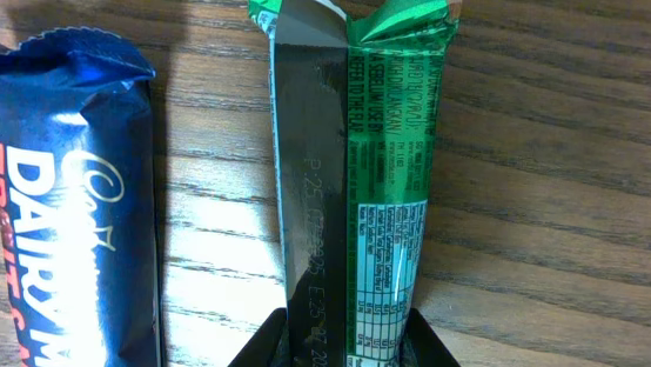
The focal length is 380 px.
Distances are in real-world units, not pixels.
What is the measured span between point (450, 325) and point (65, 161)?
0.315 feet

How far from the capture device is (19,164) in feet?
0.245

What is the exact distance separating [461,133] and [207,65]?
0.058 metres

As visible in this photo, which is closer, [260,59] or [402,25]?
[402,25]

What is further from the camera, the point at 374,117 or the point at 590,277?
the point at 590,277

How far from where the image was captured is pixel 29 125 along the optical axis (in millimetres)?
73

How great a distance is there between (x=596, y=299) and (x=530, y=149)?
0.045 meters

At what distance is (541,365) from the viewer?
0.330 ft

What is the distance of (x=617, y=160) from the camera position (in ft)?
0.272

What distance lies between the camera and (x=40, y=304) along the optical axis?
83 mm

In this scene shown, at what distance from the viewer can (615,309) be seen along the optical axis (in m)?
0.094

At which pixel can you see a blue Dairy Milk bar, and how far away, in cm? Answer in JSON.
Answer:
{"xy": [74, 218], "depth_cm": 7.8}

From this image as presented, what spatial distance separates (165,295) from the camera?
0.339ft

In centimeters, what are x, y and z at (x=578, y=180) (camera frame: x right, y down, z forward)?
(5.8, -0.1, 8.5)

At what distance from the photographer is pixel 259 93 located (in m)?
0.086

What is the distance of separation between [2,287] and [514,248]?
0.136 metres

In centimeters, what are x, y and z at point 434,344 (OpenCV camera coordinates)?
(2.1, 3.1, 7.2)
